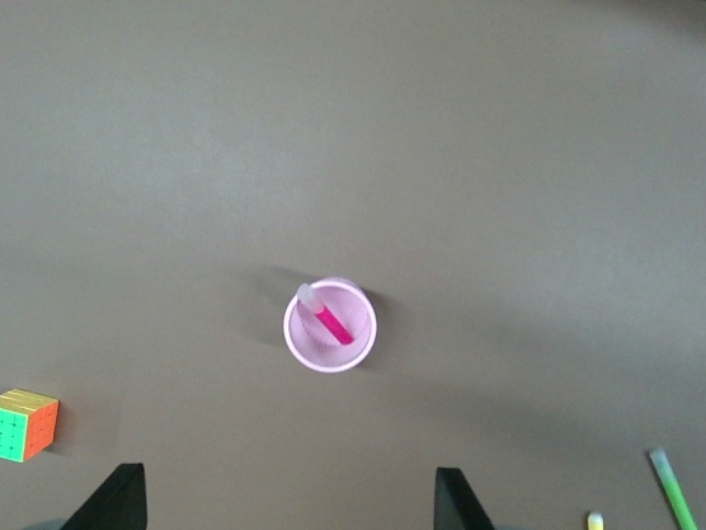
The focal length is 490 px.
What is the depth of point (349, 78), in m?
0.531
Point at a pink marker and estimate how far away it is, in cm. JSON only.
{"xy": [329, 318], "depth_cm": 50.1}
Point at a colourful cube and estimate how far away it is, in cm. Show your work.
Pixel: (15, 425)
Edge pixels: (11, 460), (21, 391)
Apparent size = sqrt((21 - 11)**2 + (460 - 391)**2) = 70 px
Actual size ~ 8.3 cm
Depth = focal length * actual size / apparent size = 490 * 8.3 / 70 = 58.1 cm
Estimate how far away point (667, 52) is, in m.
0.502
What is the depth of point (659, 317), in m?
0.541
